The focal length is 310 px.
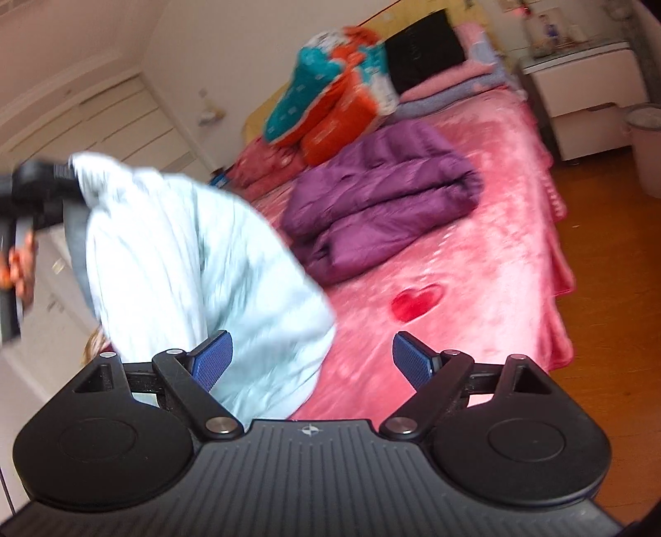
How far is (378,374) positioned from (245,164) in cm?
169.4

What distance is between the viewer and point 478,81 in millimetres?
861

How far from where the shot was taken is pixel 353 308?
0.347 metres

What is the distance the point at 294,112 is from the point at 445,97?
643 millimetres

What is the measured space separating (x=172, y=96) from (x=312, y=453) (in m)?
3.112

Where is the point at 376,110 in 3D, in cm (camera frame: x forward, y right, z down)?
(105.7, 21.0, -62.4)

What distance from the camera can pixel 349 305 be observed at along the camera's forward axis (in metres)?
0.355

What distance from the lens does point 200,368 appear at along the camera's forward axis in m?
0.100

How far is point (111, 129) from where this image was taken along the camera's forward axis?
2.096 metres

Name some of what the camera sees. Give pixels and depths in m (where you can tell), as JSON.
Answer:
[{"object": "pale blue garment", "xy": [177, 264]}, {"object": "bed", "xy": [475, 289], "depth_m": 0.267}, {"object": "wooden floor", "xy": [611, 314]}, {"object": "black cushion", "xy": [425, 49], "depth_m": 0.905}]

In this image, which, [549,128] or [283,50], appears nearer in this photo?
[549,128]

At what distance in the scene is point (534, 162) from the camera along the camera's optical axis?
49.5cm

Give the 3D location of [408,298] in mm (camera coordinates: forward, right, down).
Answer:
(306, 89, 26)

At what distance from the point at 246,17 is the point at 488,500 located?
2332mm

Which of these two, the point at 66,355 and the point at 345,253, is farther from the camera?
the point at 66,355

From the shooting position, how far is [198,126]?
7.859 ft

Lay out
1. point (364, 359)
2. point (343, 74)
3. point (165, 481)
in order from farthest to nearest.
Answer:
point (343, 74)
point (364, 359)
point (165, 481)

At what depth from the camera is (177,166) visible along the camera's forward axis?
8.229 ft
